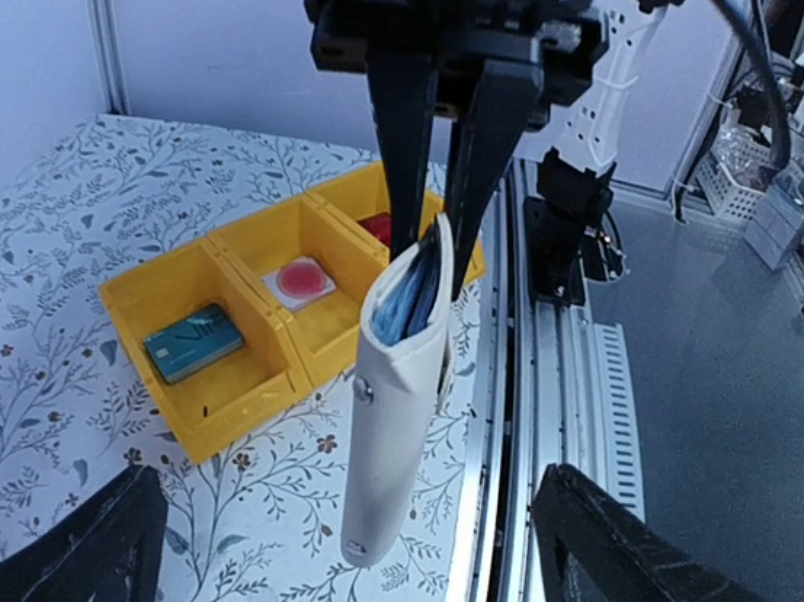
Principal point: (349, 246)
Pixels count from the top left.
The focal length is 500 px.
Q1. Determine where the teal credit card lies with respect to the gripper's fingertips, reporting x, y, z in centimeters with camera axes x forward, y left, z up.
A1. (35.6, 14.4, -3.8)

Q2. Work out the vector from the gripper's fingertips to the red circle, giving x, y, z in centimeters along the camera axes x forward, y left, z up.
A2. (42.6, 5.1, 1.5)

